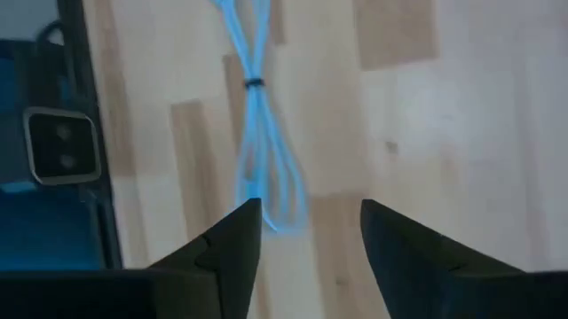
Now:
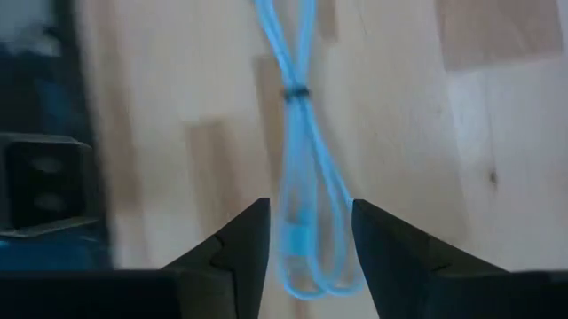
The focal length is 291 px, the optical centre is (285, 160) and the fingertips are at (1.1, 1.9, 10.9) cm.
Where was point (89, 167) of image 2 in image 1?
[96, 138]
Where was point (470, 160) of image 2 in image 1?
[376, 136]
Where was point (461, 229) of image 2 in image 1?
[367, 183]
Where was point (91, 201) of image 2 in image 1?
[99, 164]
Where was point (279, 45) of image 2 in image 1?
[240, 46]
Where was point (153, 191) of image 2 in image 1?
[144, 159]
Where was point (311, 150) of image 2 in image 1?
[263, 127]
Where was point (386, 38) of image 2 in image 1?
[319, 43]
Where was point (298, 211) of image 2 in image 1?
[253, 171]
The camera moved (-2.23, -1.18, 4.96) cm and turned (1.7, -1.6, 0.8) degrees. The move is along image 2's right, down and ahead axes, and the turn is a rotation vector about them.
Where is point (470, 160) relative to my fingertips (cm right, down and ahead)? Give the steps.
In image 1: (376, 136)
Lens distortion: small
Without the rotation = (376, 136) rotated by (-1.7, 1.6, -0.8) degrees = (385, 143)
Disparity in x = 385 - 470 = -85 px
Pixels from centre = 385 - 285 = 100 px
Depth = (focal length * move right - pixels from centre * move ahead) / disparity = (291 * (-2.23) - 100 * 4.96) / (-85) = (-648.93 - 496) / (-85) = -1144.93 / (-85) = 13.5 cm
Right of the camera = (x - centre x) * depth / focal length = (470 - 285) * 13.5 / 291 = 8.6 cm
Down from the camera = (y - centre y) * depth / focal length = (160 - 160) * 13.5 / 291 = 0.0 cm
From the fingertips = (right, down, depth) - fingertips = (8.6, 0.0, 13.5) - (1.1, 1.9, 10.9) = (7.5, -1.9, 2.6) cm
Would the fingertips close on that exact spot? no
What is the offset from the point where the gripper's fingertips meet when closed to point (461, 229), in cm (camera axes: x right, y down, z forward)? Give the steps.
In image 1: (367, 183)
Lens distortion: small
Without the rotation = (367, 183) rotated by (-1.7, 1.6, -0.8) degrees = (376, 191)
Disparity in x = 376 - 461 = -85 px
Pixels from centre = 376 - 285 = 91 px
Depth = (focal length * move right - pixels from centre * move ahead) / disparity = (291 * (-2.23) - 91 * 4.96) / (-85) = (-648.93 - 451.36) / (-85) = -1100.29 / (-85) = 12.9 cm
Right of the camera = (x - centre x) * depth / focal length = (461 - 285) * 12.9 / 291 = 7.8 cm
Down from the camera = (y - centre y) * depth / focal length = (229 - 160) * 12.9 / 291 = 3.1 cm
From the fingertips = (right, down, depth) - fingertips = (7.8, 3.1, 12.9) - (1.1, 1.9, 10.9) = (6.7, 1.2, 2.0) cm
Would the fingertips close on that exact spot? no
